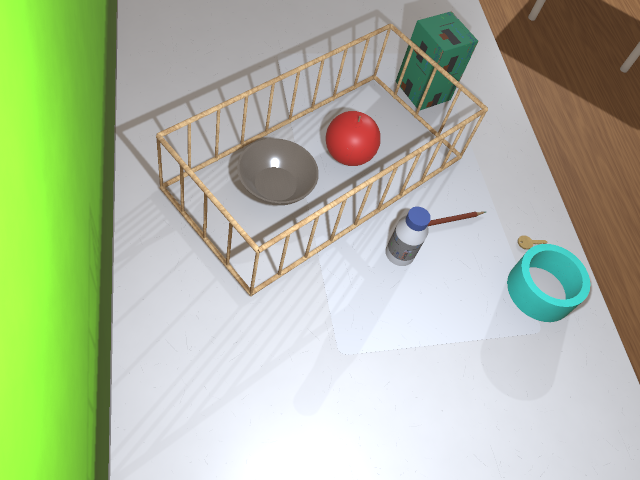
- How far apart, point to point, are the pen near (x=454, y=218) and the bottle near (x=408, y=237)?
- 13.8 centimeters
- what is distance of the spot at (x=171, y=70) to the camera
- 101.7 centimeters
- How far is the bottle near (x=408, y=237) from me, looking through this camera?
- 83.6 centimeters
